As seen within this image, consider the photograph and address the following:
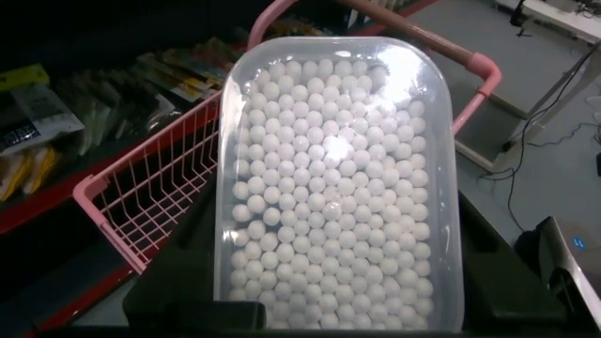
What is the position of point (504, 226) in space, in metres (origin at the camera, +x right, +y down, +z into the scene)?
(0.970, 0.261, 1.404)

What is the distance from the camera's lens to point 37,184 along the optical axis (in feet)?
2.164

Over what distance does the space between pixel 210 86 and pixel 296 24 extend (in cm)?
54.3

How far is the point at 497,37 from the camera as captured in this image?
8.742 feet

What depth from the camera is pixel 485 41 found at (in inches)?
101.67

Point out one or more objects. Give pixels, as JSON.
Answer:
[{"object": "clear plastic tub", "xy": [339, 178]}]

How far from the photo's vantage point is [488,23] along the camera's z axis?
2.797 metres

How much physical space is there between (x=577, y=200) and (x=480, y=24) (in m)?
1.873

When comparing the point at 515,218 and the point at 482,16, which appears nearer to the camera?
the point at 515,218

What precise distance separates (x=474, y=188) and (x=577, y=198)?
0.609 meters

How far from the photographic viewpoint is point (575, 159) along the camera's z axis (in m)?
1.781

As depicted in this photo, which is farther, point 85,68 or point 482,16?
point 482,16

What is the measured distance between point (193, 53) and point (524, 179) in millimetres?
1705

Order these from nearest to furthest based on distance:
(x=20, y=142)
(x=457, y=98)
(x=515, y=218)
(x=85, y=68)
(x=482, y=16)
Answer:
1. (x=20, y=142)
2. (x=85, y=68)
3. (x=515, y=218)
4. (x=457, y=98)
5. (x=482, y=16)

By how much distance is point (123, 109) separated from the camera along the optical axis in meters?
0.780

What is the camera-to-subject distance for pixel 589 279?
1.028m

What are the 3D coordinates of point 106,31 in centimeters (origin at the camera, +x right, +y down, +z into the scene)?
(-50.6, -37.7, 84.3)

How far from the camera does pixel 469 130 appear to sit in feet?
5.785
